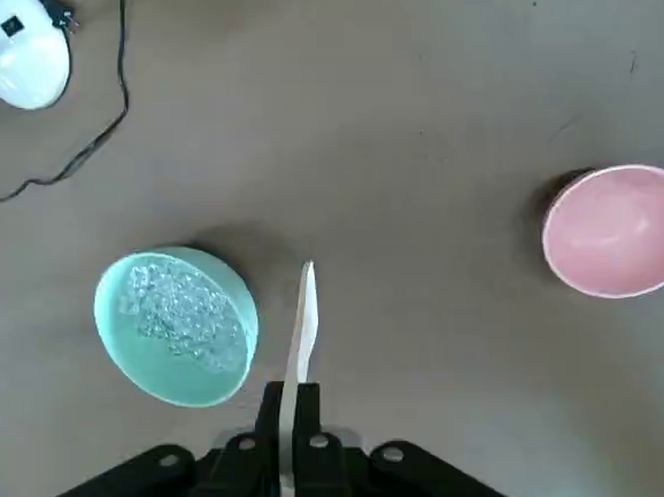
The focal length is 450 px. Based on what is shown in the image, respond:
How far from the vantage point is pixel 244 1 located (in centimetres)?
44.5

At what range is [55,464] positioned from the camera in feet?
2.671

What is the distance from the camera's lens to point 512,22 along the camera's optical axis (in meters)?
0.397

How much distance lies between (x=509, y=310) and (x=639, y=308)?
123 millimetres

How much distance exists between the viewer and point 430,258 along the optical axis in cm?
49.4

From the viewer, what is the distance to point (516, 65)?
40.8 cm

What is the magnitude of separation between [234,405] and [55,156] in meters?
0.421

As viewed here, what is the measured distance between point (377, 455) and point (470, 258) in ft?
1.332

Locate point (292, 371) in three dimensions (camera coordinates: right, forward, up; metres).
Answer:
(-0.014, 0.153, -0.042)

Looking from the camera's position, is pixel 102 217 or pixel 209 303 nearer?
pixel 209 303

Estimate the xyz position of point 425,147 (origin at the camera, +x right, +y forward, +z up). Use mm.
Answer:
(95, 454, 103)

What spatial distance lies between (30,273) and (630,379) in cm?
80.3

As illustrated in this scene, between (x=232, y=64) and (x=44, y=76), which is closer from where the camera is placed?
(x=232, y=64)

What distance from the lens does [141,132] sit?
527 mm

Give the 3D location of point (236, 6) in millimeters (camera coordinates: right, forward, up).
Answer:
(-98, 449, 249)

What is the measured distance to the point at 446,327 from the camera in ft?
1.704

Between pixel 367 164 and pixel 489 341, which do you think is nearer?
pixel 367 164

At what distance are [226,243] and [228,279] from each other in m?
0.075

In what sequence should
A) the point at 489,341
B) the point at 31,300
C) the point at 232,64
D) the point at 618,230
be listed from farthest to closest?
1. the point at 31,300
2. the point at 489,341
3. the point at 232,64
4. the point at 618,230

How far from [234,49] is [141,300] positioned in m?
0.319

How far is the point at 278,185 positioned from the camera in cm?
50.7

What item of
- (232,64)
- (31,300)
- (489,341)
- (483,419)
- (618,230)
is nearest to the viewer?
(618,230)

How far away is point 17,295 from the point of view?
679 millimetres
